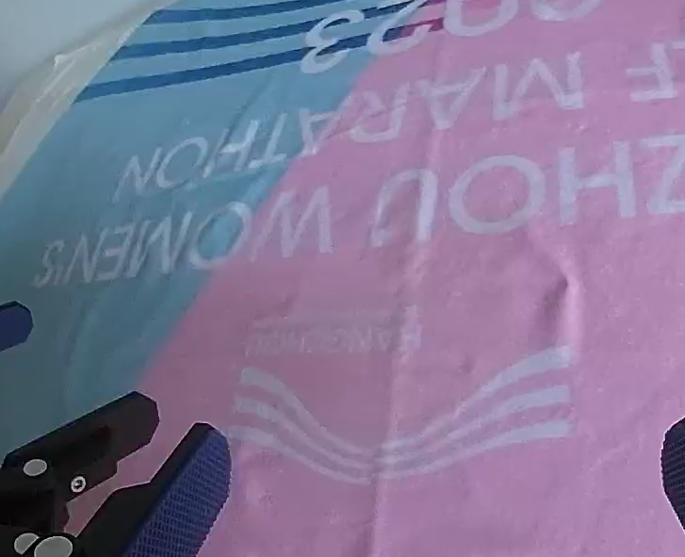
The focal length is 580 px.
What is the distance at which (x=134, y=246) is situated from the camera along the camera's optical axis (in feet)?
1.329

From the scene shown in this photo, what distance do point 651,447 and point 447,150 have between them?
0.626ft

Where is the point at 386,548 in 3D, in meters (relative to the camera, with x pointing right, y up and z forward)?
(0.015, -0.113, 0.224)

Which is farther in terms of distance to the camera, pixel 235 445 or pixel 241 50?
pixel 241 50

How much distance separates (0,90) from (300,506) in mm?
961

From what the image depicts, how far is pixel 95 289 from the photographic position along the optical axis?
405mm

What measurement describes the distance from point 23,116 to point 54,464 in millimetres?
724

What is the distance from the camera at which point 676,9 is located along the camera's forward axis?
0.933ft

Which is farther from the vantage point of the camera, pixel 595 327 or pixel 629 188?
pixel 629 188

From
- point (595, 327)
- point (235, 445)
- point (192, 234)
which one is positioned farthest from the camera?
point (192, 234)

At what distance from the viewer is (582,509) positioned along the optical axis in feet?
0.637

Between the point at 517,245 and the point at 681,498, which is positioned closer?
the point at 681,498

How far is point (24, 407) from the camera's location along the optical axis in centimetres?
38.9

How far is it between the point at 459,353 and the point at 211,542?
15.6 cm

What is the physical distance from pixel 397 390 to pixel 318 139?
0.180 meters

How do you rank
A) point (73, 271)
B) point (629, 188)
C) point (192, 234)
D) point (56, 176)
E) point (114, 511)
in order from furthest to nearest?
point (56, 176), point (73, 271), point (192, 234), point (629, 188), point (114, 511)

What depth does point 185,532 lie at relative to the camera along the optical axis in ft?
0.316

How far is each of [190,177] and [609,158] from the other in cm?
28.6

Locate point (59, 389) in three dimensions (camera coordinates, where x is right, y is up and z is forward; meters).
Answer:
(-0.206, -0.078, 0.375)

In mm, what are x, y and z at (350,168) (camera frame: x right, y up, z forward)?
(4, 65, 339)

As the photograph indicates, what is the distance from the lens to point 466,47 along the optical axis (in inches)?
13.61

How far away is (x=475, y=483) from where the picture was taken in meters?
0.220

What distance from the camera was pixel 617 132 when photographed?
26.4 cm
